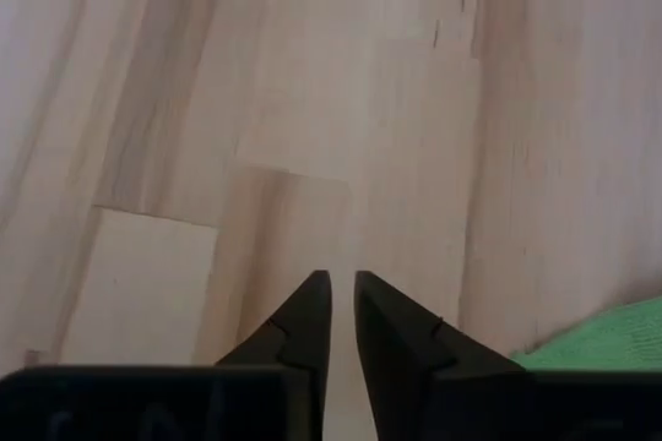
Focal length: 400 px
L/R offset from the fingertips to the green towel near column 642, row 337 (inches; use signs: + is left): -4
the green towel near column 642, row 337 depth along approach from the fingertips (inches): 1
